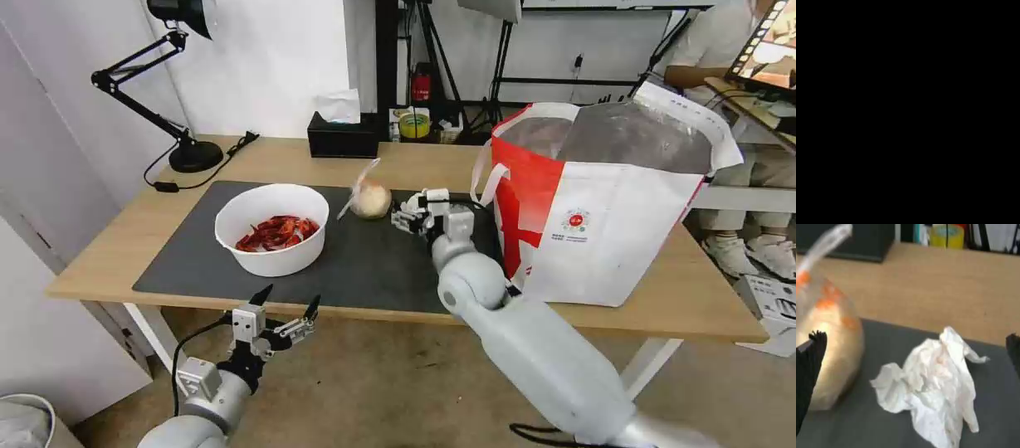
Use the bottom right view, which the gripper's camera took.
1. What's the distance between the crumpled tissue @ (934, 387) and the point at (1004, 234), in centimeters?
about 323.3 centimeters
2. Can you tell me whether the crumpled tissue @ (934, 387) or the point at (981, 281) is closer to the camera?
the crumpled tissue @ (934, 387)
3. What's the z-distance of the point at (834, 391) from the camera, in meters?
about 0.191 meters
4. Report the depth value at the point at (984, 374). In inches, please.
about 9.8 inches
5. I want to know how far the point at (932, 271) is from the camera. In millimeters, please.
about 433 millimeters
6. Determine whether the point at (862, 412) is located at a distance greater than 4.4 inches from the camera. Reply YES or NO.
YES
